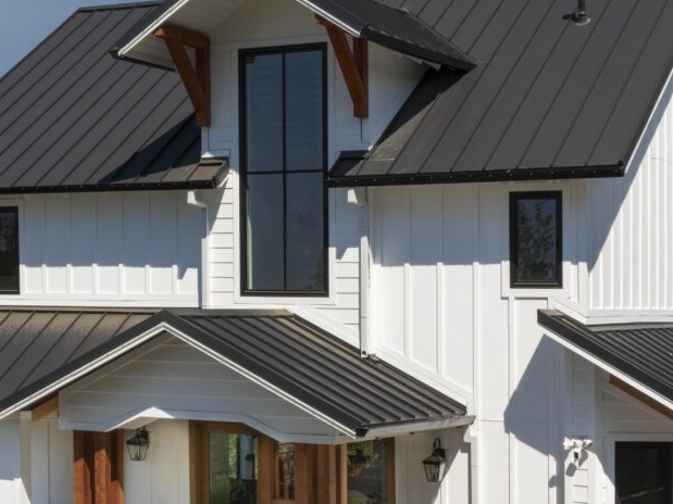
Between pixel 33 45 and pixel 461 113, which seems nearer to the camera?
pixel 461 113

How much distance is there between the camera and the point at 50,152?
19.4m

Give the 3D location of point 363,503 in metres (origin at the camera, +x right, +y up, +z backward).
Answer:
(0.32, -2.92, -17.16)

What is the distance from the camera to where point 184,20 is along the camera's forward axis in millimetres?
17009

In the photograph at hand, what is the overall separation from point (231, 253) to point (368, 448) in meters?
2.80

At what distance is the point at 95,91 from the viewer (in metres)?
20.5

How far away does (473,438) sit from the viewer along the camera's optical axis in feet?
53.6

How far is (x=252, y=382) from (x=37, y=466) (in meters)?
4.03

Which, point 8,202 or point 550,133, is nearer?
point 550,133

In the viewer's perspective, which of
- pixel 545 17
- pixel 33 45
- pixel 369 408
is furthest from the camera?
pixel 33 45

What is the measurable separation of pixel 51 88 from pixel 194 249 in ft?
14.6

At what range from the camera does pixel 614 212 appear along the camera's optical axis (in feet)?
54.9

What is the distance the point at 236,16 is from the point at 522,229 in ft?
13.8

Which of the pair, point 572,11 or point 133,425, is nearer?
point 133,425

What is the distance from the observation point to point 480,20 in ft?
62.6

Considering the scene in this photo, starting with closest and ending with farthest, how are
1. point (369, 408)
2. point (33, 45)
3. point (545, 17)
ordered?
point (369, 408) → point (545, 17) → point (33, 45)

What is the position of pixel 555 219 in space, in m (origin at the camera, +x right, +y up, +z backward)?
(2.32, 0.33, -16.22)

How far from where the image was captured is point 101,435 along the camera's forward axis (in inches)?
630

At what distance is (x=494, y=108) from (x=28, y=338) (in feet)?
21.0

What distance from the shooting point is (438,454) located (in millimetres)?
16486

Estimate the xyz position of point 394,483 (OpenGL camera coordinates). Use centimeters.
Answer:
(66, -265, -1691)

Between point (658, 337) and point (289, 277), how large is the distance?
4327mm

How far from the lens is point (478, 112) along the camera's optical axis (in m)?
17.1
